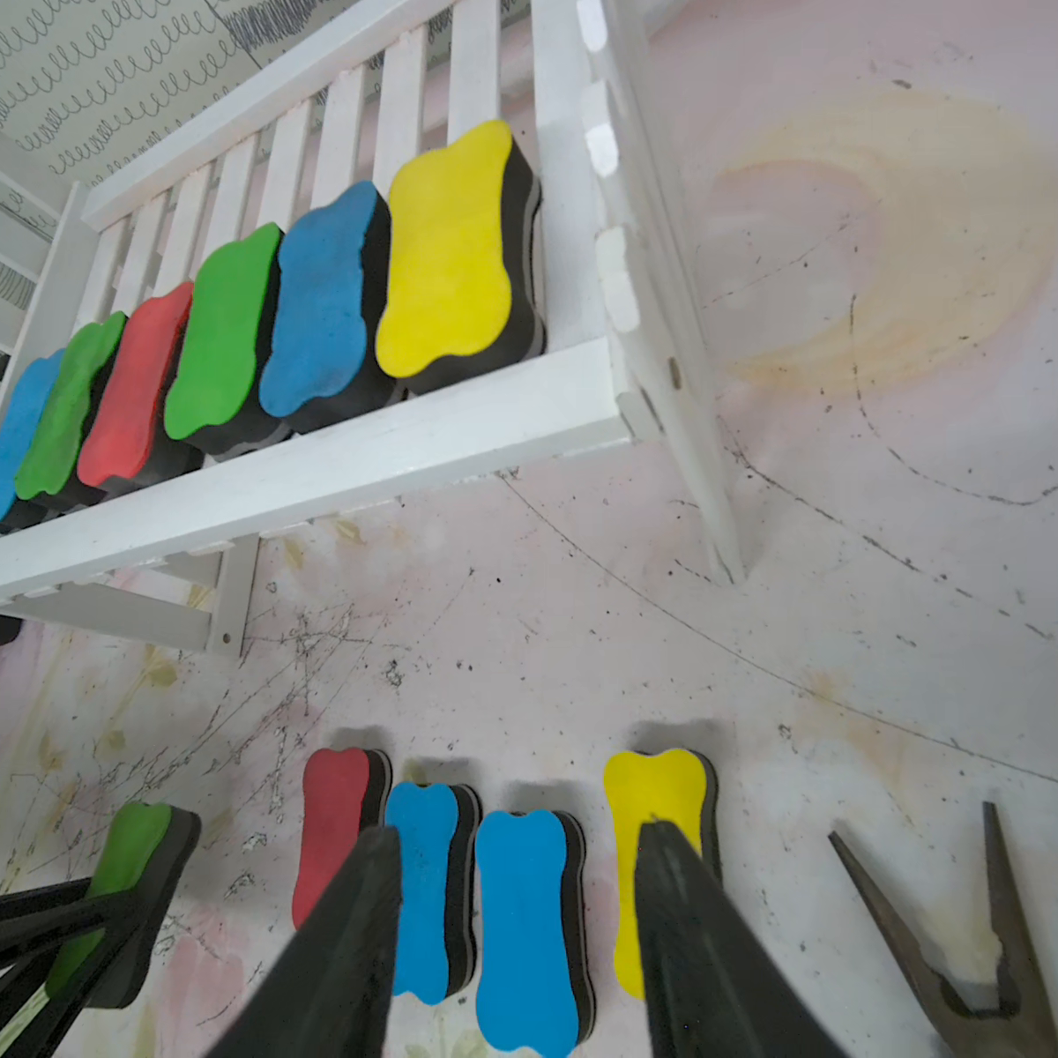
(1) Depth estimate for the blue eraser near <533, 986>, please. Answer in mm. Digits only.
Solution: 207
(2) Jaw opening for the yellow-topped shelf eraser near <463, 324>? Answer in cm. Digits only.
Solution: 3.7
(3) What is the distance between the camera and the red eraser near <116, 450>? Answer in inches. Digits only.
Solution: 7.5
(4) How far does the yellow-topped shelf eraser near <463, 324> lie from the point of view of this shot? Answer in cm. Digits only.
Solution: 13.9
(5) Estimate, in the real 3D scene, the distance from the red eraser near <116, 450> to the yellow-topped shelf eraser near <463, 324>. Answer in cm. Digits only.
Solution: 12.9
